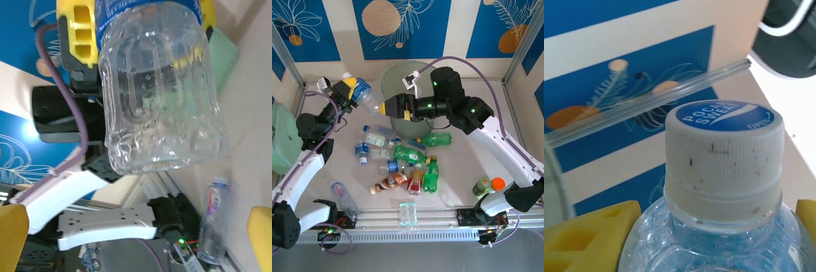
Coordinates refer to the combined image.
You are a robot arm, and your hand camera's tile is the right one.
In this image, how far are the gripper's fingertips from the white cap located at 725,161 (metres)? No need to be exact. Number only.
0.04

